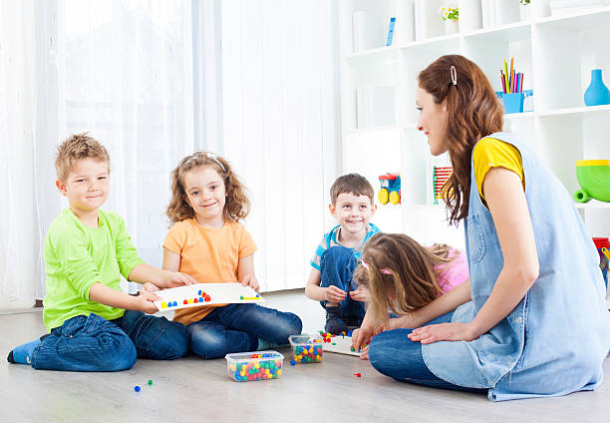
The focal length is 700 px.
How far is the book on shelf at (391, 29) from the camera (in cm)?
349.4
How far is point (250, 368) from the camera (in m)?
1.739
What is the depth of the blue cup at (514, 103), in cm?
292.0
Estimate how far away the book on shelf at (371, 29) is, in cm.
362.3
